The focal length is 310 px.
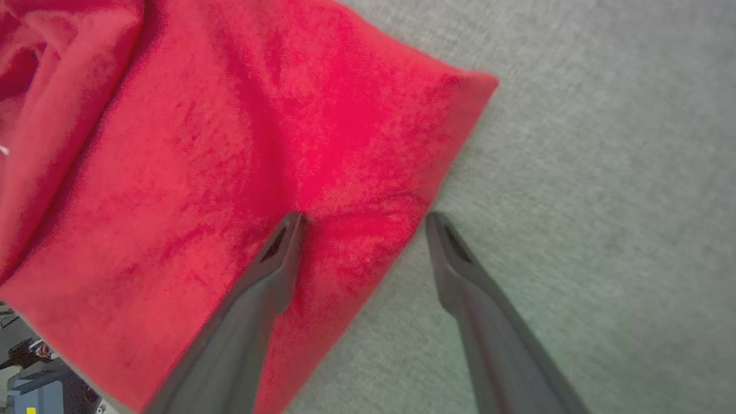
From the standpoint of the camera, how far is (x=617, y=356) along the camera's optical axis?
10.2cm

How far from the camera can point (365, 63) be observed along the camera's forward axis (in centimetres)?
10.7

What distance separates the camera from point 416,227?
0.111 meters

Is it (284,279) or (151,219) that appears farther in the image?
(151,219)

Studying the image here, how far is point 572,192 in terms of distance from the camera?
0.104m

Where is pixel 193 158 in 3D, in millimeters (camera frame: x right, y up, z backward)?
(-67, 19, -116)

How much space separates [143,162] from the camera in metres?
0.117

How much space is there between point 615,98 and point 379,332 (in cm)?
11.5

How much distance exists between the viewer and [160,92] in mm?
113

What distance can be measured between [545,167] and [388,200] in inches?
2.13

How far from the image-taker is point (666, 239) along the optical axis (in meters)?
0.100

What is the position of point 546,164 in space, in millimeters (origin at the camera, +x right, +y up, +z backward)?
(60, 15, -105)

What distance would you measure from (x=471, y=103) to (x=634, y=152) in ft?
0.184

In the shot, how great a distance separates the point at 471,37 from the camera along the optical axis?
0.108m

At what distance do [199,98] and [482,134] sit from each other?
4.12 inches

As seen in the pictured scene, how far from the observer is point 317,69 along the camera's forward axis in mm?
112

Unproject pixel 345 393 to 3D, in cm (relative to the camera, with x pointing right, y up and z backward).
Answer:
(-0.9, -7.1, -11.7)

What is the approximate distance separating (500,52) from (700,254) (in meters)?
0.095

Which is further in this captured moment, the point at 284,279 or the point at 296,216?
the point at 296,216

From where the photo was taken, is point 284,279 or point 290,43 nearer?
point 284,279

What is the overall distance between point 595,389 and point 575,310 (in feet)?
0.093
